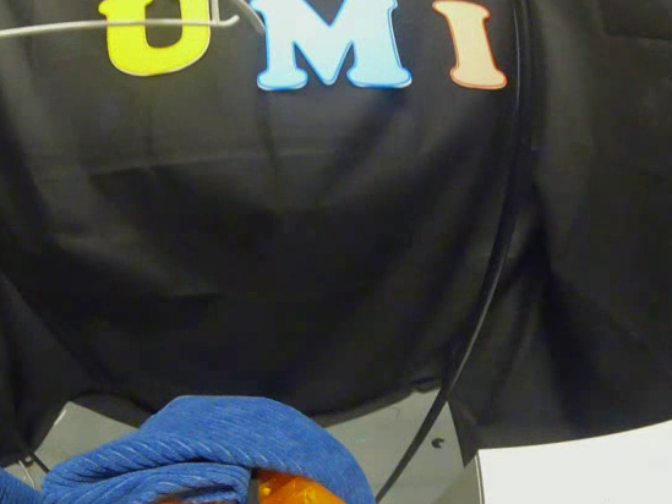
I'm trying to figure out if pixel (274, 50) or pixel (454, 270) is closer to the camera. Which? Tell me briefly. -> It's pixel (274, 50).
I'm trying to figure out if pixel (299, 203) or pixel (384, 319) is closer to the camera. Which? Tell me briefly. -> It's pixel (299, 203).
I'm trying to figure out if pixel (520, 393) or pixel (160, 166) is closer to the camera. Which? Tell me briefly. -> It's pixel (160, 166).
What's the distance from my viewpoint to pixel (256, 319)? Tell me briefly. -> I'd say 116.8 cm.
